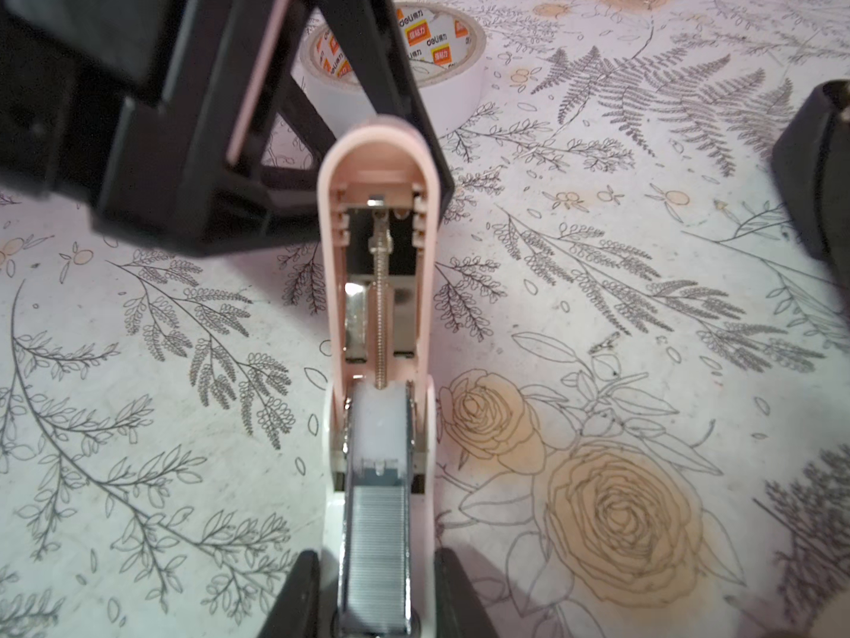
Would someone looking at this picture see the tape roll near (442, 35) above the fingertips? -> Yes
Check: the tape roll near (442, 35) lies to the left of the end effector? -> No
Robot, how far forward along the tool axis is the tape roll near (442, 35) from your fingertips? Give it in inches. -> About 8.0 inches
